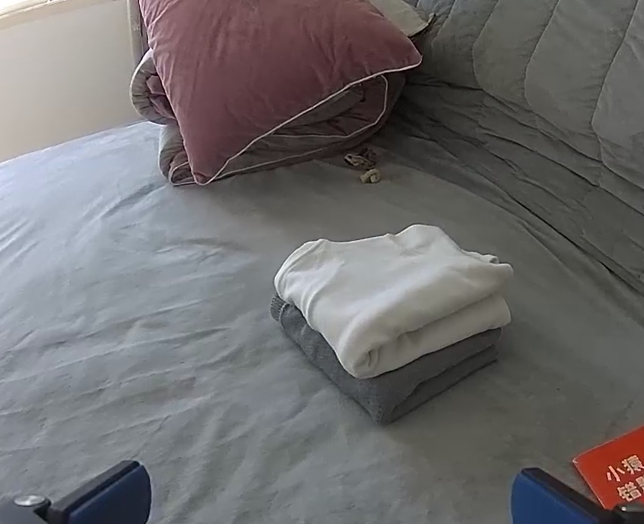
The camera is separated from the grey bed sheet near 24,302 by 0.690 metres.
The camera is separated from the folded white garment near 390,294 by 0.464 metres.
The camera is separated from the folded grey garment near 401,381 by 0.451 metres.
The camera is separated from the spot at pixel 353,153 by 1.047 metres.
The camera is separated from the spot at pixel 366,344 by 0.433 metres.
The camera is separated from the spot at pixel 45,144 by 2.339 metres.
